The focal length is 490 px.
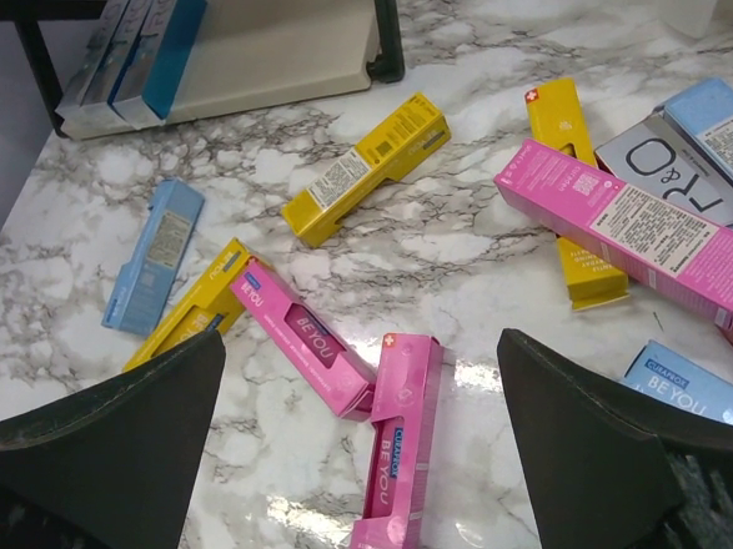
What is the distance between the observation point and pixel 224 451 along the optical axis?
16.22 inches

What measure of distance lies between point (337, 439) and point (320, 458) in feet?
0.07

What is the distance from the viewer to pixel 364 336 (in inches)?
15.53

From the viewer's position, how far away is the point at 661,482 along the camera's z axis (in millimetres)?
62

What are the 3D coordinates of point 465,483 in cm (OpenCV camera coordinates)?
(6.6, 13.9, 32.3)

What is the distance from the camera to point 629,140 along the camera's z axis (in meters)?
0.32

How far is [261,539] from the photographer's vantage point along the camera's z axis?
370 mm

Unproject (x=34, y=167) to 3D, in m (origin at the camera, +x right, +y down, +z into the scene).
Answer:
(-0.488, -0.157, 0.725)

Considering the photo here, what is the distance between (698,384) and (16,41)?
918 millimetres

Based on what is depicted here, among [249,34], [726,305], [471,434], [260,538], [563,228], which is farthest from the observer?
[249,34]

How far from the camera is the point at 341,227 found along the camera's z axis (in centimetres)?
44.3

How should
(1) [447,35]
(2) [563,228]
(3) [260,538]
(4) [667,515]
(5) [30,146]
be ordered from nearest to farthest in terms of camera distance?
(4) [667,515] < (2) [563,228] < (3) [260,538] < (1) [447,35] < (5) [30,146]

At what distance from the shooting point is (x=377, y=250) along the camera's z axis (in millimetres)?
419

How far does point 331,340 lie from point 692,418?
1.054 feet

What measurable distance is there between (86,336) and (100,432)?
1.723 feet

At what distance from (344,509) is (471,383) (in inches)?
5.10

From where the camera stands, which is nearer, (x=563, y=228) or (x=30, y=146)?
(x=563, y=228)

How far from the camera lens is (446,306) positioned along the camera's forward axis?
0.37 m

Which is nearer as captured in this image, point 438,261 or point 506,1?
point 438,261

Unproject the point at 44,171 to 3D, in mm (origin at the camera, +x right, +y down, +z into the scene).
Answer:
(-462, -148, 708)

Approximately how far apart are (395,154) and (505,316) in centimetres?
16.0

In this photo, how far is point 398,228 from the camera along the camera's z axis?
41.7 cm
